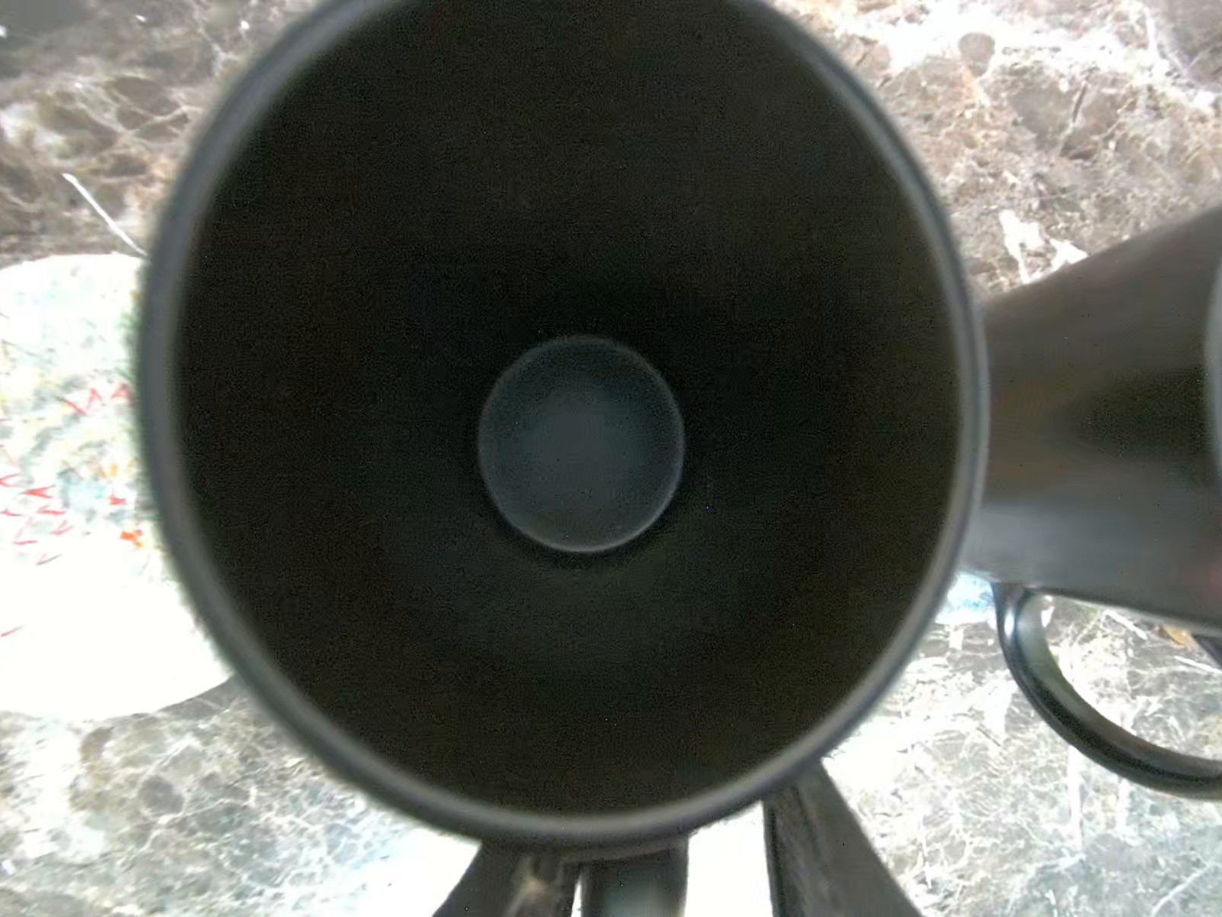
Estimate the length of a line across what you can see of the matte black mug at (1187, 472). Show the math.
Physical size ≈ 12.0 cm
Opposite edges: (1187, 220), (1187, 795)
Size in pixels = 795 - 220 = 575 px
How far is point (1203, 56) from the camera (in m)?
0.219
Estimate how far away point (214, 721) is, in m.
0.137
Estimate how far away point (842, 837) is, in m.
0.066
